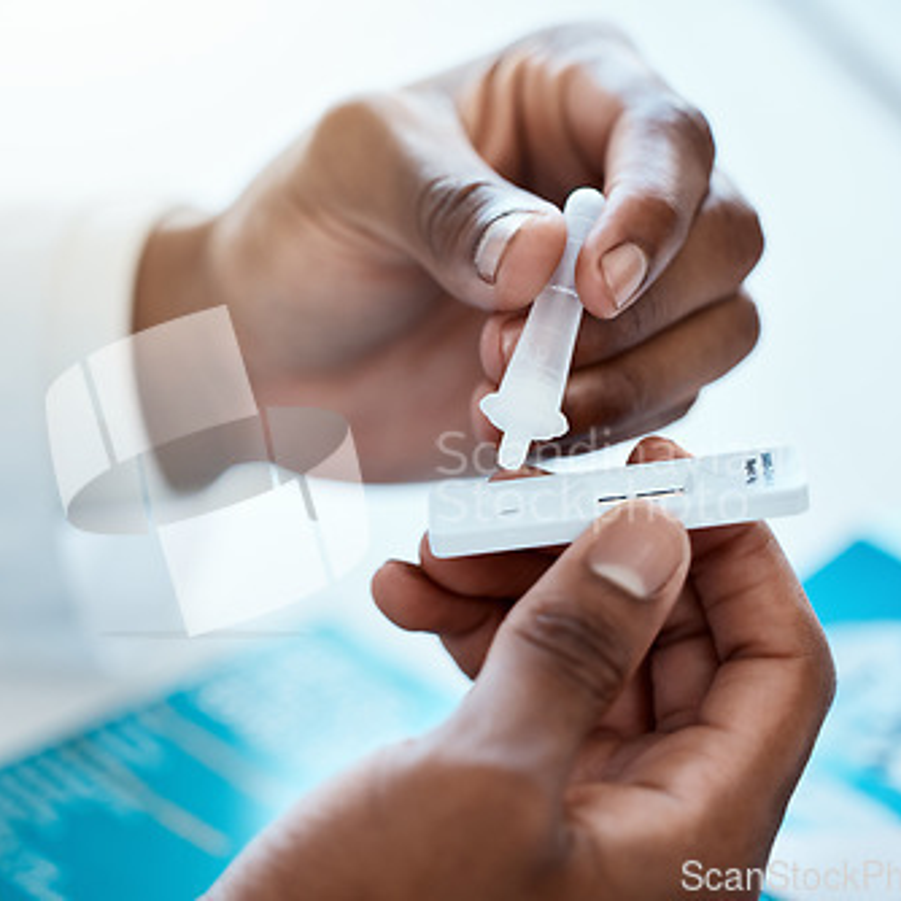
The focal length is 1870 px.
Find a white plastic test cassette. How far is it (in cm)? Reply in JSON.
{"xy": [613, 486], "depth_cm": 33.7}
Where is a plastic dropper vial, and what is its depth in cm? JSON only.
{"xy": [543, 349], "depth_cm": 35.6}
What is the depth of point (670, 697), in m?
0.363
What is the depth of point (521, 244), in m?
0.356
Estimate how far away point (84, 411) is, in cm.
42.9
